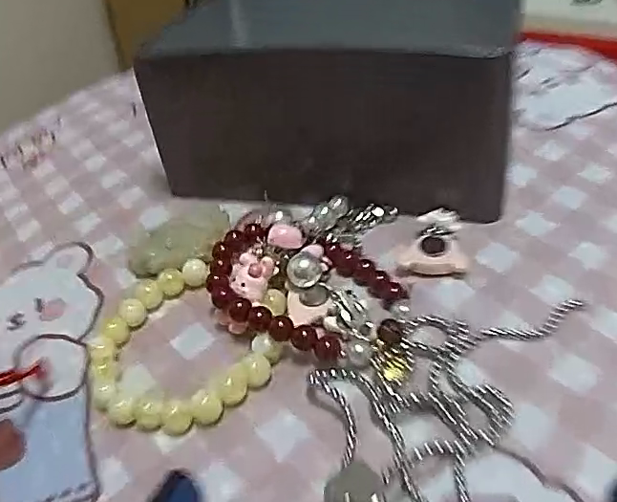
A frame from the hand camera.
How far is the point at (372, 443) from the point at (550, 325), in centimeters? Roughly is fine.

Roughly 7 cm

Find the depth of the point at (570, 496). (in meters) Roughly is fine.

Roughly 0.13 m

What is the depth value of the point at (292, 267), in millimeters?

Roughly 189 mm

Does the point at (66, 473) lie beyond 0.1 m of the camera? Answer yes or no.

Yes

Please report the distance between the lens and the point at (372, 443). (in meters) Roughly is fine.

Roughly 0.15 m

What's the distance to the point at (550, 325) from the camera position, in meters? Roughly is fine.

Roughly 0.17 m

